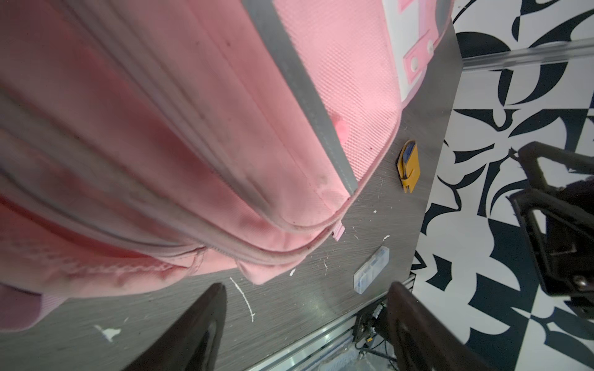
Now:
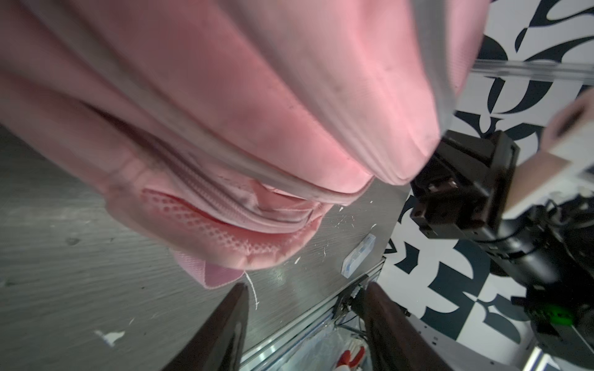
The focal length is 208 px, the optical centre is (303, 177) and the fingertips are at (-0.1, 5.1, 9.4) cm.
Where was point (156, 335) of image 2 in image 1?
[149, 336]
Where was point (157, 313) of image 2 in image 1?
[148, 314]
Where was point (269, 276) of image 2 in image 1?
[262, 287]
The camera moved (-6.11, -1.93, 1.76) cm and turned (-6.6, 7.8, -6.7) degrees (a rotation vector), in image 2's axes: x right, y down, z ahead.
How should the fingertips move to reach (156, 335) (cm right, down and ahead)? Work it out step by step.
In image 1: (149, 336)
Lens distortion: small
Corrected for the turn = (149, 336) rotated by (6.6, -7.8, 6.7) degrees = (97, 296)
Parallax in x = 97 - 156 = -59 px
Pixels from centre = 97 - 303 = -206 px
Depth = (focal length * move right - pixels from centre * move ahead) / parallax = (208 * (-6.11) - (-206) * 1.76) / (-59) = (-1270.88 - (-362.56)) / (-59) = -908.32 / (-59) = 15.4 cm
Right of the camera ~ -11.0 cm
Down from the camera ~ 11.0 cm
Offset = (right, down, depth) - fingertips = (-11.0, 11.0, 15.4) - (-0.1, 5.1, 9.4) = (-10.9, 5.9, 6.0) cm
Between the fingers? no
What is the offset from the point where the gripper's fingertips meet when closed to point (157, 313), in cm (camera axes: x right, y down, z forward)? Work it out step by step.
In image 1: (148, 314)
Lens distortion: small
Corrected for the turn = (148, 314) rotated by (6.6, -7.8, 6.7) degrees = (96, 275)
Parallax in x = 96 - 157 = -61 px
Pixels from centre = 96 - 303 = -207 px
Depth = (focal length * move right - pixels from centre * move ahead) / parallax = (208 * (-6.11) - (-207) * 1.76) / (-61) = (-1270.88 - (-364.32)) / (-61) = -906.56 / (-61) = 14.9 cm
Right of the camera ~ -10.5 cm
Down from the camera ~ 9.1 cm
Offset = (right, down, depth) - fingertips = (-10.5, 9.1, 14.9) - (-0.1, 5.1, 9.4) = (-10.4, 4.0, 5.5) cm
Between the fingers? no
